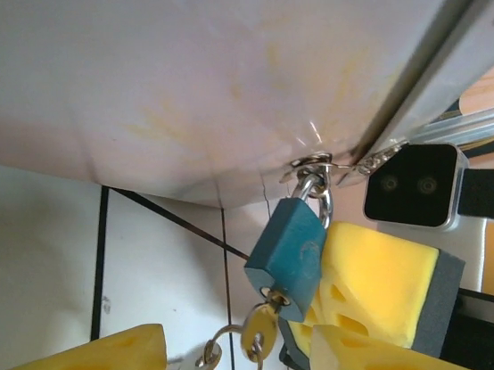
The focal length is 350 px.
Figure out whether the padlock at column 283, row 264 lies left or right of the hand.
right
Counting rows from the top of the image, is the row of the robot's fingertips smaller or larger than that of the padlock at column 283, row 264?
larger
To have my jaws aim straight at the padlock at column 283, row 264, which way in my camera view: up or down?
up
